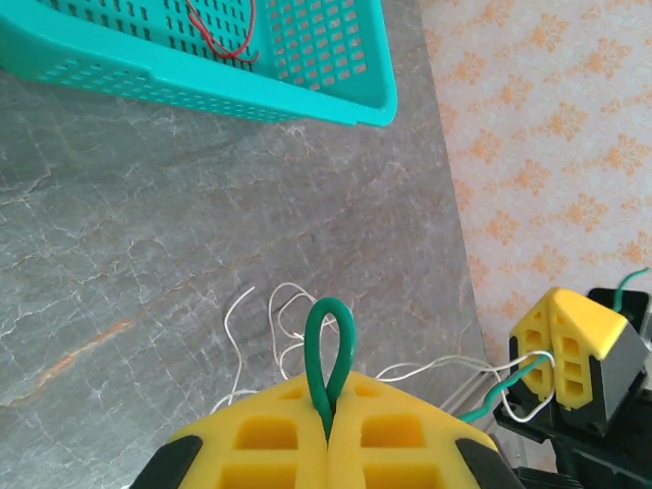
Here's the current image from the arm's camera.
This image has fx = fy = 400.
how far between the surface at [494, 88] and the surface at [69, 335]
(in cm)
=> about 70 cm
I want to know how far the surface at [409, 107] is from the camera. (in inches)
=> about 22 in
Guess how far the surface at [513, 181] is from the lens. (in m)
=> about 0.66 m
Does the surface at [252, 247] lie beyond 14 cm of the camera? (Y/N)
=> Y
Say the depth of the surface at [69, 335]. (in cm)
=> about 21 cm
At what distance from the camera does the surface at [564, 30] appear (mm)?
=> about 598 mm
